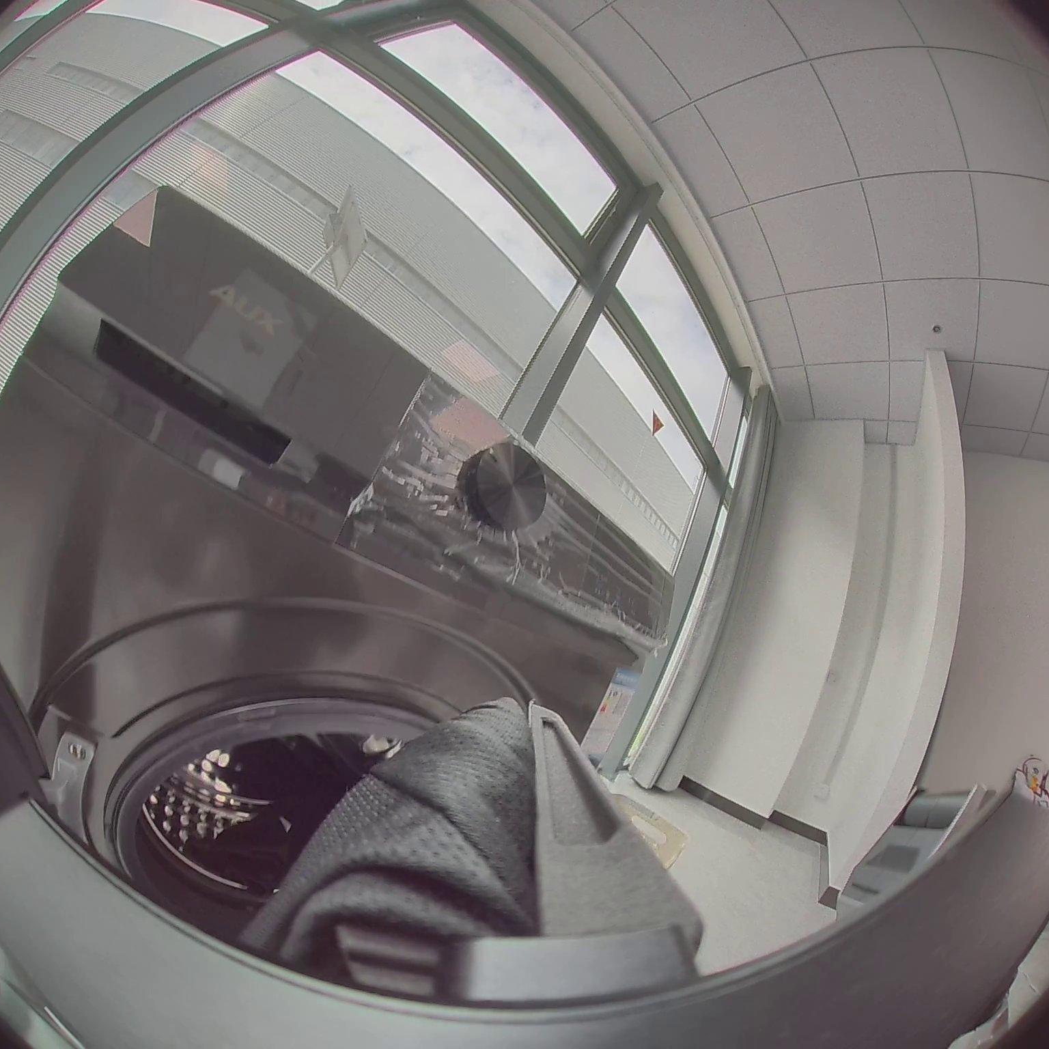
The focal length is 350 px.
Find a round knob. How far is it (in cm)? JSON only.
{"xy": [502, 482], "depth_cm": 22.3}
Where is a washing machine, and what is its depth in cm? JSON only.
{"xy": [247, 552], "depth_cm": 15.5}
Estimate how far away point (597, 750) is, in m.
0.360
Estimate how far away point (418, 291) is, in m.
0.963
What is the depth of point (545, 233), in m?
1.135
